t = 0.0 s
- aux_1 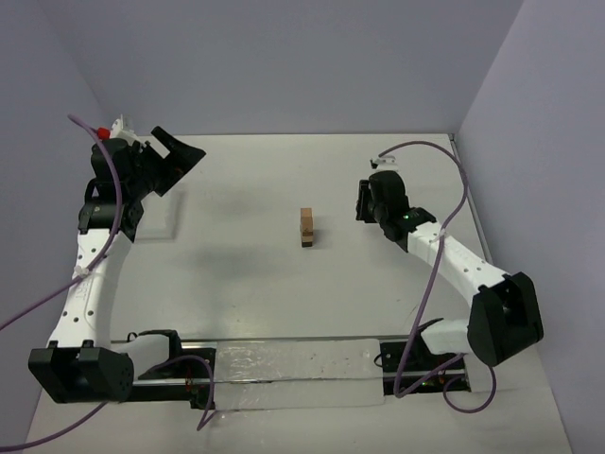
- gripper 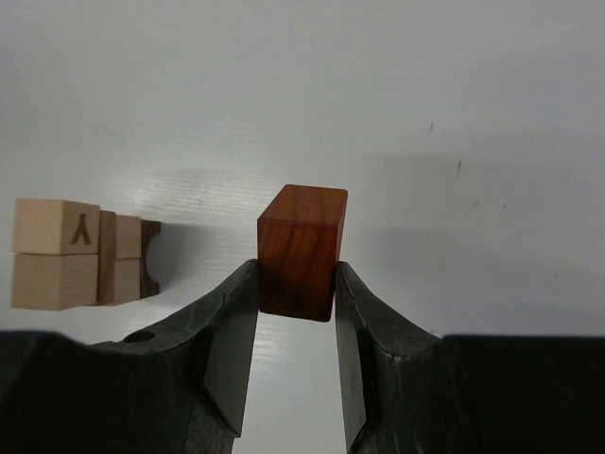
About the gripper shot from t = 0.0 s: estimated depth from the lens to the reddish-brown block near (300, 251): 13.6 cm
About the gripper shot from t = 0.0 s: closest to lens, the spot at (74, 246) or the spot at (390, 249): the spot at (74, 246)
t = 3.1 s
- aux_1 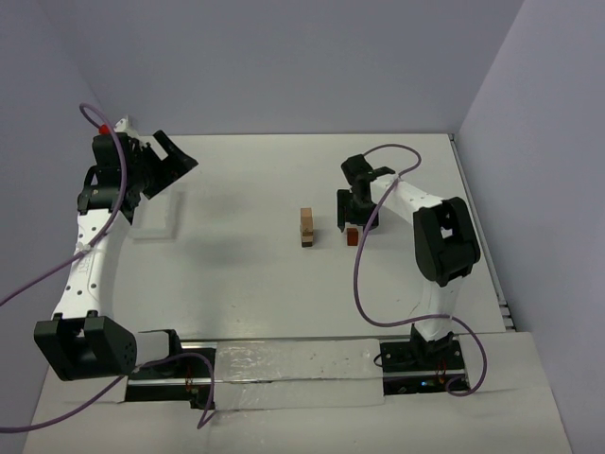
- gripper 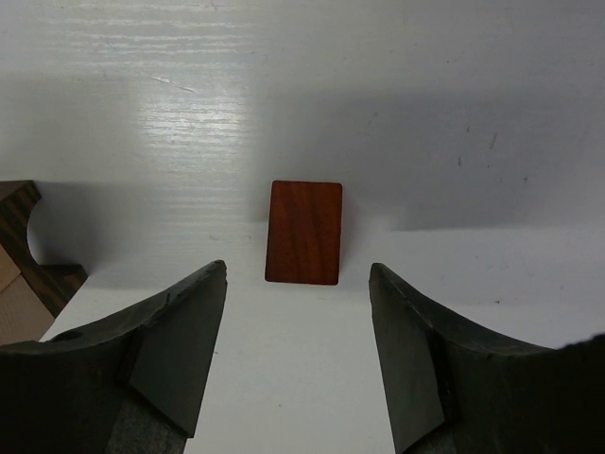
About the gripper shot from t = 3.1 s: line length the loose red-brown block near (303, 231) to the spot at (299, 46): 6.6 cm
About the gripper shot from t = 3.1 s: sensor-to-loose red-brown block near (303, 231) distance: 14.5 cm
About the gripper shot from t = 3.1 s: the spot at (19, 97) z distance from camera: 14.2 cm
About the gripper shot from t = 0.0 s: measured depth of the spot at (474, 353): 3.3 cm
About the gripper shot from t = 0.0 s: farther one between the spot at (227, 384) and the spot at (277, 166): the spot at (277, 166)
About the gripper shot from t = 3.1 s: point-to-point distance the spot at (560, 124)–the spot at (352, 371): 17.3 cm
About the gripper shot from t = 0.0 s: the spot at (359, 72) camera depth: 28.6 cm
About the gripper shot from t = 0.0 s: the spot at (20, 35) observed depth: 32.2 cm
